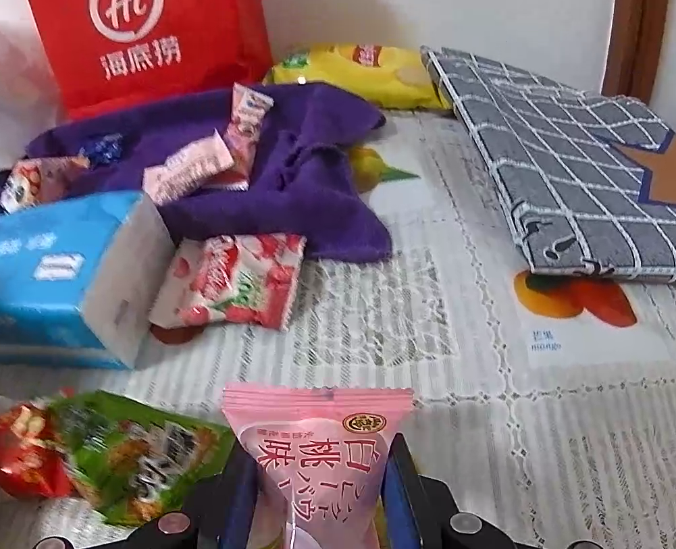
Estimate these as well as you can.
Q1. Give me the depth of the surface at (x=473, y=504). Report lengths in mm.
A1. About 137 millimetres.

Q2. Need the camera-distance difference: the surface at (x=271, y=70) minus the surface at (x=237, y=144). Report lengths in mm.
A2. About 79 millimetres.

Q3. What's the range from the camera to the surface at (x=379, y=269) in mm?
A3. About 233 millimetres.

Q4. Which has the larger depth value, the surface at (x=371, y=207) or the surface at (x=238, y=54)?
A4. The surface at (x=238, y=54).

Q5. What's the depth of the surface at (x=115, y=271) in this frame in mm?
A5. About 178 millimetres.

